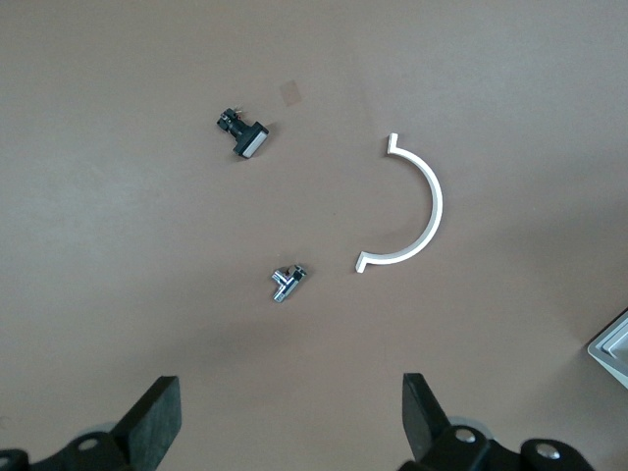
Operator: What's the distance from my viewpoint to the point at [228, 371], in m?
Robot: I'd estimate 0.582 m.
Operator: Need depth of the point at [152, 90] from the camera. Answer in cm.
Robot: The camera is 51.5 cm from the point at [152, 90].
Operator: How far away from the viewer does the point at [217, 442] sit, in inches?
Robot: The point at [217, 442] sits about 23.7 in away.
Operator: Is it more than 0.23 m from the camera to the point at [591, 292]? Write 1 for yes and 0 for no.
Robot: 1
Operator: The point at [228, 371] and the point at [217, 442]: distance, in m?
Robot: It comes to 0.125 m.
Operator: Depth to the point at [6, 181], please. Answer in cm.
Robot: Roughly 54.1 cm from the viewpoint.
